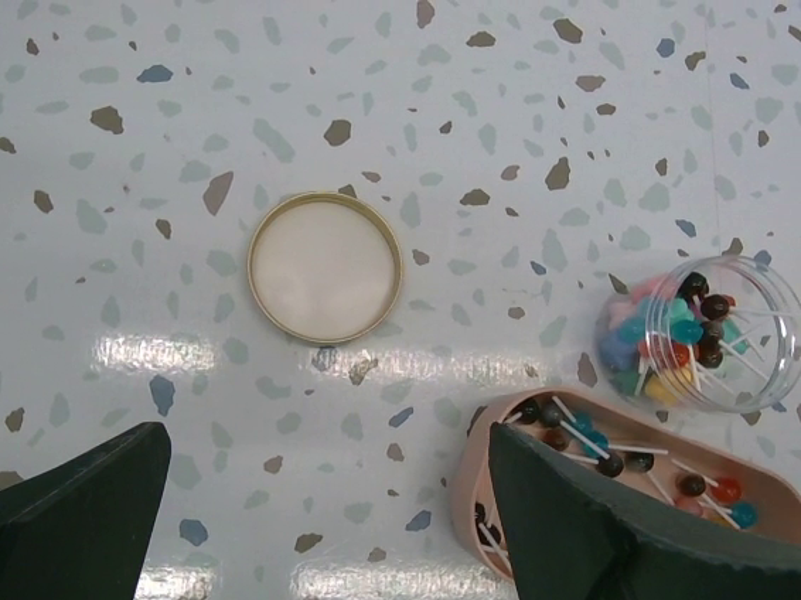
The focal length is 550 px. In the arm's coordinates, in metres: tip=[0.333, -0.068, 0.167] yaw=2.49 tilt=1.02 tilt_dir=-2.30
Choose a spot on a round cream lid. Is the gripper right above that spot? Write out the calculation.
Round cream lid: at (323, 266)
Where the gripper would land: (304, 437)
Error right in the picture ≈ 0.010 m
Error up in the picture ≈ 0.096 m
Picture right, in the arm's axes = (cos(yaw), sin(yaw)) = (cos(2.49), sin(2.49)) = (-0.795, 0.606)
Picture up, in the arm's axes = (-sin(yaw), cos(yaw)) = (-0.606, -0.795)
Move = error right × picture right + error up × picture up = 0.010 × (-0.795, 0.606) + 0.096 × (-0.606, -0.795) = (-0.066, -0.070) m
Target = tip + move = (0.333, -0.068) + (-0.066, -0.070) = (0.267, -0.138) m
Distance to move = √((-0.066)² + (-0.070)²) = 0.096 m
Lined up (within 0.02 m)? 0.096 ≥ 0.02, so no
